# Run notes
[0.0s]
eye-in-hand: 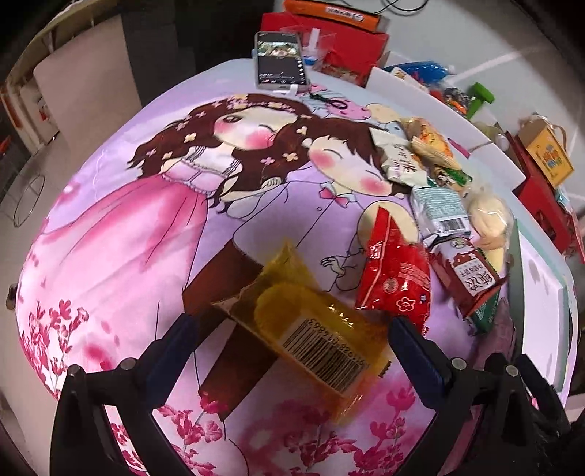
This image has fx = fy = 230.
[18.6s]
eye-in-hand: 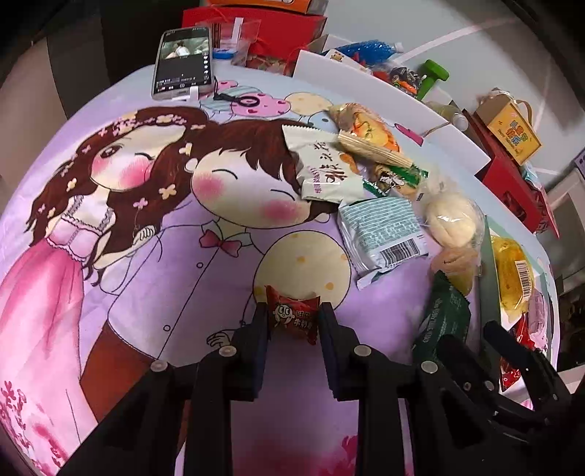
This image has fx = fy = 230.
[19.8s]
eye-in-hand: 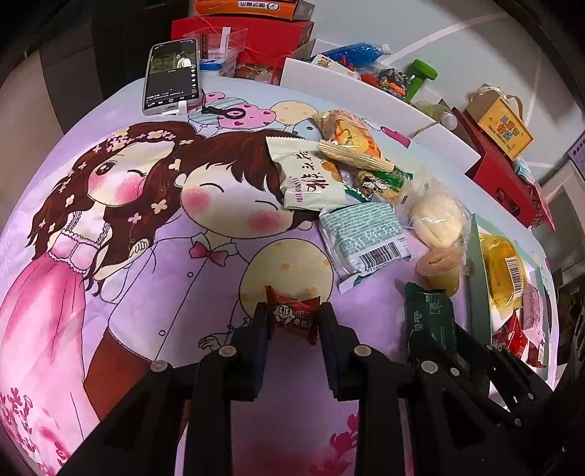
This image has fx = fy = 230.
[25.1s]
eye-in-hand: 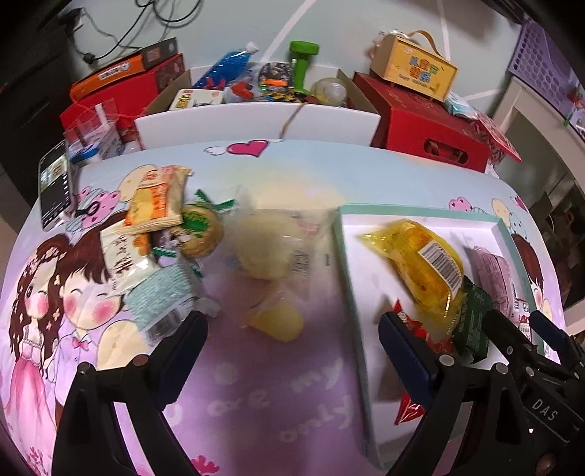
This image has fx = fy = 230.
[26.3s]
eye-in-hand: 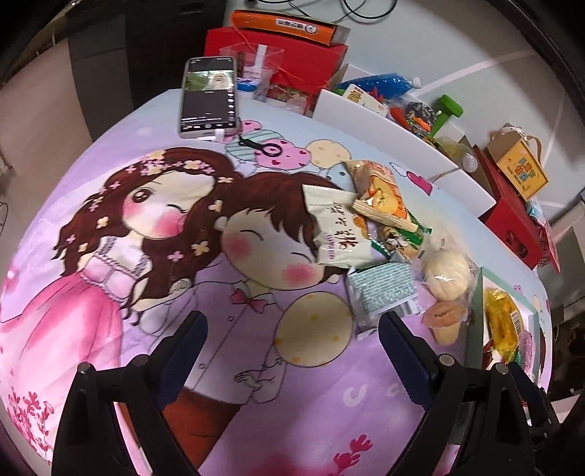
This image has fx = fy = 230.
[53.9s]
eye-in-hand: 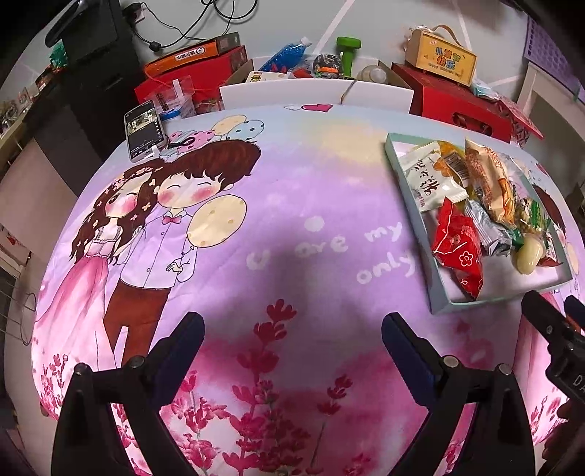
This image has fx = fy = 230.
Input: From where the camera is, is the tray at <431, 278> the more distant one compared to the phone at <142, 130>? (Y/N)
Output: N
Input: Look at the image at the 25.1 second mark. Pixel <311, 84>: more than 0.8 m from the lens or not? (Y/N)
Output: N
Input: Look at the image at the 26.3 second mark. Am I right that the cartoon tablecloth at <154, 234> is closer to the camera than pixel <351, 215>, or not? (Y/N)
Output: Y
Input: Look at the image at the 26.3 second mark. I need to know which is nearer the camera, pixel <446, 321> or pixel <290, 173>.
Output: pixel <446, 321>
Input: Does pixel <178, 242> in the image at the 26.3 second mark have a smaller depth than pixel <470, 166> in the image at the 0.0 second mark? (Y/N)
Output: Y
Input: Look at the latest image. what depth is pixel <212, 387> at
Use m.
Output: 0.146 m
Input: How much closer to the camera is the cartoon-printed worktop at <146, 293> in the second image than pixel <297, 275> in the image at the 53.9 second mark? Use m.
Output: 0.075 m
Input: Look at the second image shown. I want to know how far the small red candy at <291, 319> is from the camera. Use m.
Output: 0.113 m
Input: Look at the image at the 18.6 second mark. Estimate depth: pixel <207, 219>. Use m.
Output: 0.139 m
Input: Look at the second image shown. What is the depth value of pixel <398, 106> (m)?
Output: 0.283 m
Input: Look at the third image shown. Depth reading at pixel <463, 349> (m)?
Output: 0.131 m
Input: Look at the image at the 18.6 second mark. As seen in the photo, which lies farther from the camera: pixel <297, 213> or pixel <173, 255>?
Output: pixel <297, 213>
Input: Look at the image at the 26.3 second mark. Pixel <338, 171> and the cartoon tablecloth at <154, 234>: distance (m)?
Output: 0.212 m
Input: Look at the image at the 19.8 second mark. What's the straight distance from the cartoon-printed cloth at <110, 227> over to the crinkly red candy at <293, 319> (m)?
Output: 0.156 m
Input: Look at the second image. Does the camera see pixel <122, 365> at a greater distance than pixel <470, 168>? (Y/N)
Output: N
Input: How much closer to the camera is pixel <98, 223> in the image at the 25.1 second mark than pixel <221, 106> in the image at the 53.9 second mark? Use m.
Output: 0.208 m
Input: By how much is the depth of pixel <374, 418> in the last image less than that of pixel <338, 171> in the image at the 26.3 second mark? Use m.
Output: 0.130 m
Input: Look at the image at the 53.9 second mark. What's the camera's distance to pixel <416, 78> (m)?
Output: 0.366 m
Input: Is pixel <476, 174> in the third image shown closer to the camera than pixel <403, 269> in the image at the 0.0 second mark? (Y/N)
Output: N
